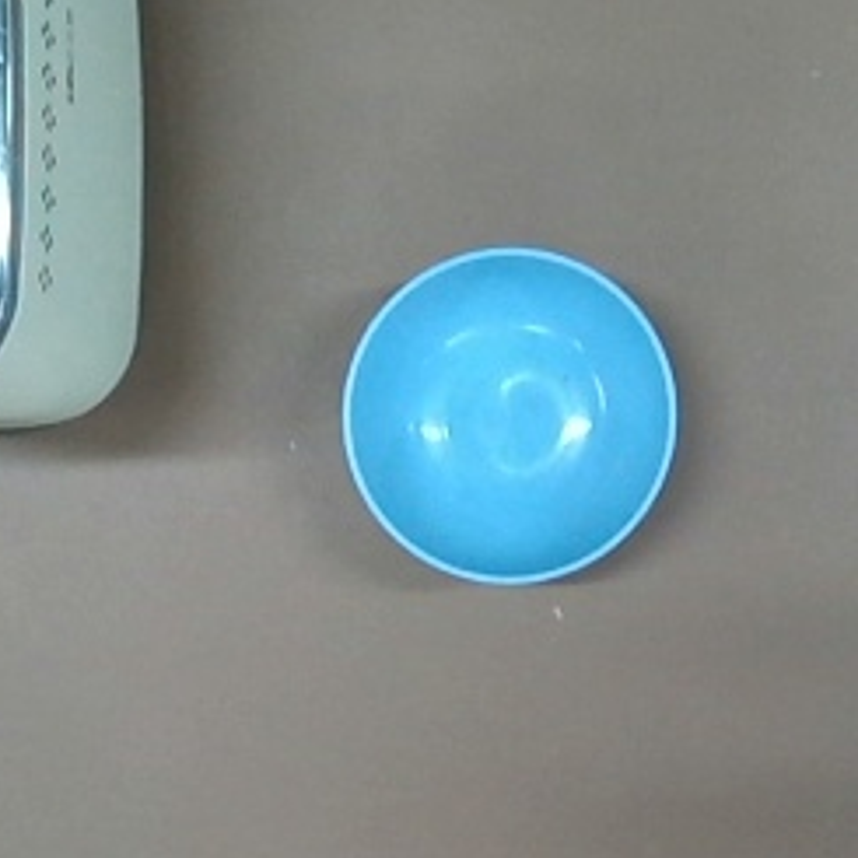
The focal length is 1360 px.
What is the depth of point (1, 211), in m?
0.42
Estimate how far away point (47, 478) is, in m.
0.61
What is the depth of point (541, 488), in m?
0.59
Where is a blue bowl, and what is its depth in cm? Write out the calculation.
Pixel: (509, 400)
Edges: (509, 250), (509, 583)
Span in the image = 583 - 250 = 333 px
Real span ~ 13.7 cm
Depth = focal length * real span / span in the image = 1360 * 13.7 / 333 = 56.0 cm
